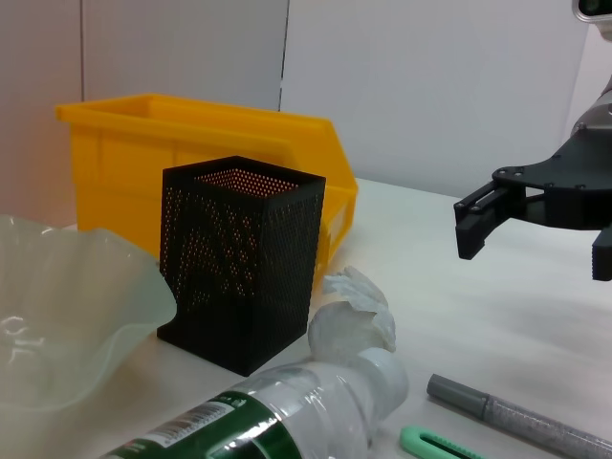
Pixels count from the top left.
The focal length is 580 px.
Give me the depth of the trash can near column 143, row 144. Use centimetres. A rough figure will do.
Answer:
43 cm, roughly.
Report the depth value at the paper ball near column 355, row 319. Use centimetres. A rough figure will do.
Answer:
33 cm, roughly.
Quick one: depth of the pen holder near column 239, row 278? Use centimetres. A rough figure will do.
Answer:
That's 32 cm.
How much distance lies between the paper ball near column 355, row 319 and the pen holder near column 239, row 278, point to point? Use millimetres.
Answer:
About 71 mm apart.
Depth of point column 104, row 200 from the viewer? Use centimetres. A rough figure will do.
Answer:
Point column 104, row 200 sits about 46 cm away.
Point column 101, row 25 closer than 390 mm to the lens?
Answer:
no
